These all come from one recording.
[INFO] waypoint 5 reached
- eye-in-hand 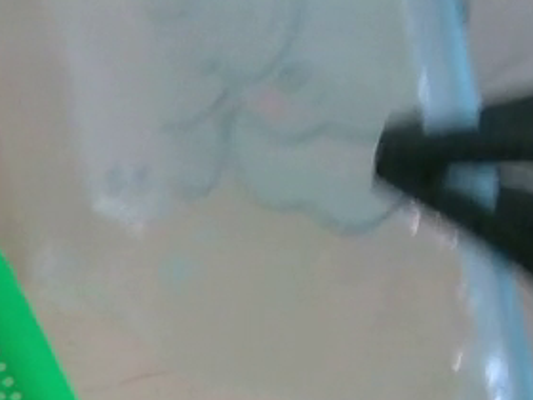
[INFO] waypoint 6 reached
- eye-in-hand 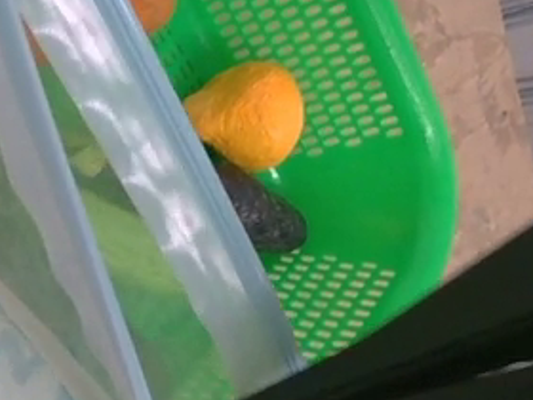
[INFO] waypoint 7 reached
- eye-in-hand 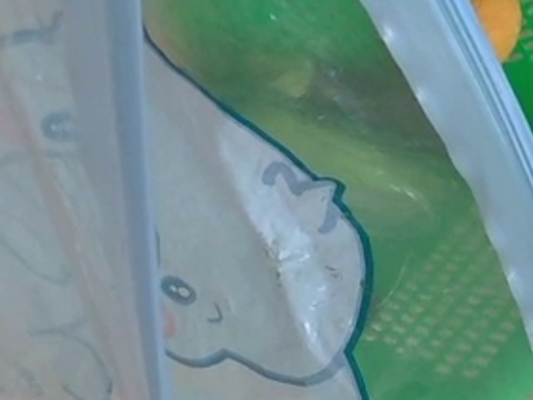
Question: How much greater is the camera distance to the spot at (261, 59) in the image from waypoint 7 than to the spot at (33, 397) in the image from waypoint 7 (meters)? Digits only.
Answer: 0.048

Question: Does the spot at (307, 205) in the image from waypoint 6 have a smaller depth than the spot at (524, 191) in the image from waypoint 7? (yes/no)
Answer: no

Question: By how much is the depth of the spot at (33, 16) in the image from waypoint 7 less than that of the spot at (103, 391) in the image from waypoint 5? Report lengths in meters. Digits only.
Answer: 0.120

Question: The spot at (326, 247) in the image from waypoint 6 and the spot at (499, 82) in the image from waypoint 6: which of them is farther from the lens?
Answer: spot at (499, 82) in the image from waypoint 6

